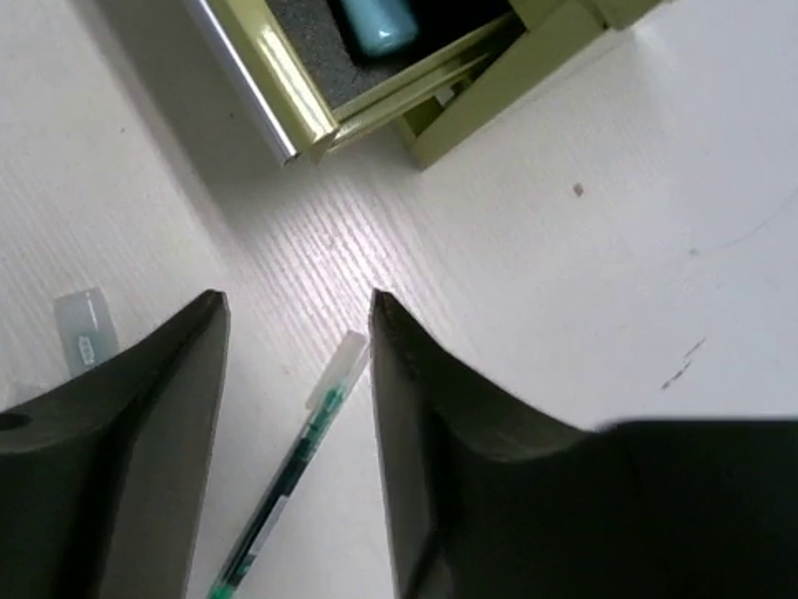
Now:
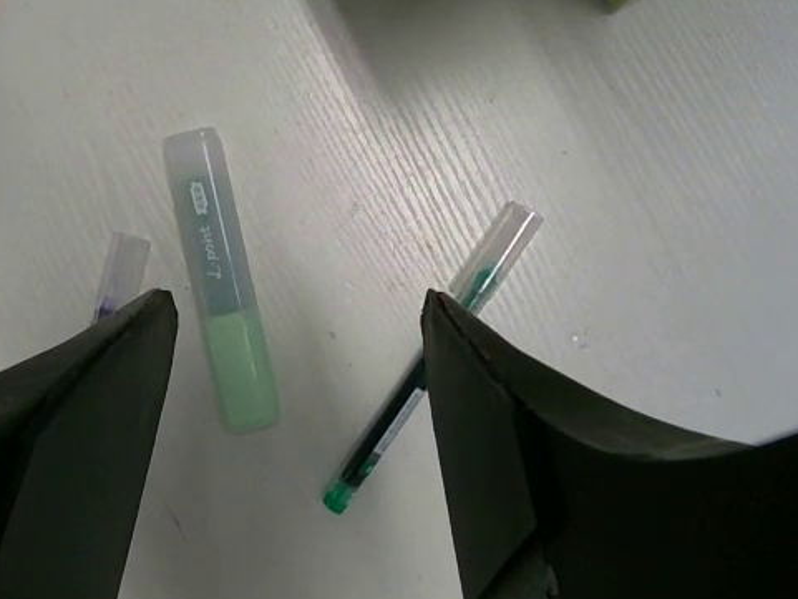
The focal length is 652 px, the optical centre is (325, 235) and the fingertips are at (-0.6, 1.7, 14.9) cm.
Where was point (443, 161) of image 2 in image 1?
[294, 299]
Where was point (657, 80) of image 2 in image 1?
[463, 221]
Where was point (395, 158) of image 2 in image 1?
[254, 300]
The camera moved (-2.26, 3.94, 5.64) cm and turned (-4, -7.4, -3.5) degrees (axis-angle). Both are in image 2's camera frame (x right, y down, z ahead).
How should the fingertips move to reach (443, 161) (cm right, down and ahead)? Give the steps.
Match in image 1: (294, 299)
Lens distortion: small
With the camera's turn undone = (294, 299) rotated by (4, 7.4, 3.5) degrees = (376, 254)
Parallax in y = 254 - 161 = 93 px
Pixels from centre = 254 - 235 = 19 px
Depth = (focal length × move down - pixels from centre × move ahead) / parallax = (652 × 3.94 - 19 × 5.64) / 93 = (2568.88 - 107.16) / 93 = 2461.72 / 93 = 26.5 cm
Right of the camera = (x - centre x) × depth / focal length = (443 - 325) × 26.5 / 652 = 4.8 cm
Down from the camera = (y - centre y) × depth / focal length = (161 - 235) × 26.5 / 652 = -3.0 cm
From the fingertips = (right, down, depth) - fingertips = (4.8, -3.0, 26.5) - (-0.6, 1.7, 14.9) = (5.4, -4.7, 11.6) cm
Would the fingertips close on that exact spot? no
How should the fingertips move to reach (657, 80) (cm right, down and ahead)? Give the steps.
Match in image 1: (463, 221)
Lens distortion: small
With the camera's turn undone = (463, 221) rotated by (4, 7.4, 3.5) degrees = (557, 185)
Parallax in y = 185 - 80 = 105 px
Pixels from centre = 185 - 235 = -50 px
Depth = (focal length × move down - pixels from centre × move ahead) / parallax = (652 × 3.94 - (-50) × 5.64) / 105 = (2568.88 - (-282)) / 105 = 2850.88 / 105 = 27.2 cm
Right of the camera ≈ 14.1 cm
Down from the camera ≈ -6.5 cm
From the fingertips = (right, down, depth) - fingertips = (14.1, -6.5, 27.2) - (-0.6, 1.7, 14.9) = (14.7, -8.2, 12.3) cm
Would the fingertips close on that exact spot? no
